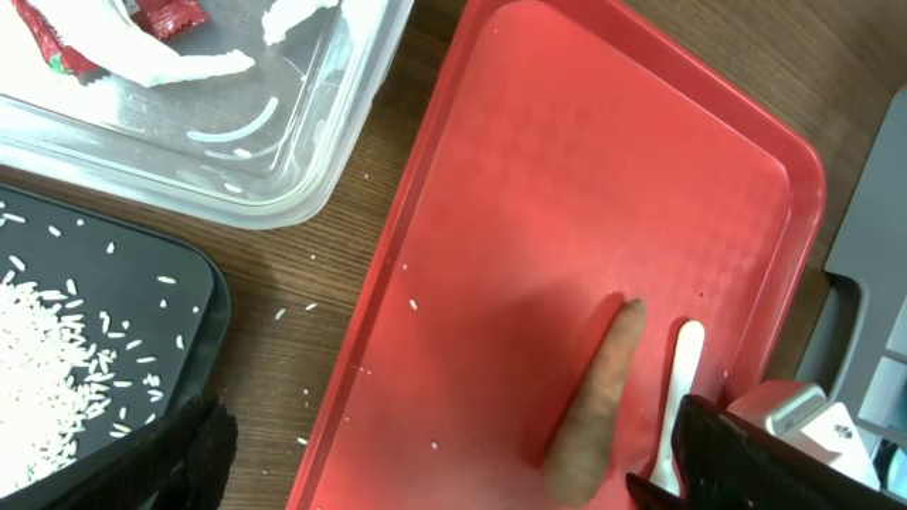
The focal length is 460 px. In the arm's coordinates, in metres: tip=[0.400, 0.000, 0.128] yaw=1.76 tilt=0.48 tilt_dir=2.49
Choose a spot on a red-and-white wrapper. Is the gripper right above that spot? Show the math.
Red-and-white wrapper: pixel (78, 55)
Going straight down, the gripper lands at: (346, 287)
Gap right in the image ≈ -0.094 m
Gap up in the image ≈ 0.092 m
Image right, in the arm's axes = (cos(yaw), sin(yaw)) = (cos(1.76), sin(1.76)) = (-0.188, 0.982)
Image up, in the arm's axes = (-sin(yaw), cos(yaw)) = (-0.982, -0.188)
Move = gap right × image right + gap up × image up = -0.094 × (-0.188, 0.982) + 0.092 × (-0.982, -0.188) = (-0.073, -0.110) m
New position = tip + move = (0.400, 0.000) + (-0.073, -0.110) = (0.327, -0.110) m
Distance to move = √((-0.073)² + (-0.110)²) = 0.132 m
Lined up (within 0.02 m)? 0.132 ≥ 0.02, so no
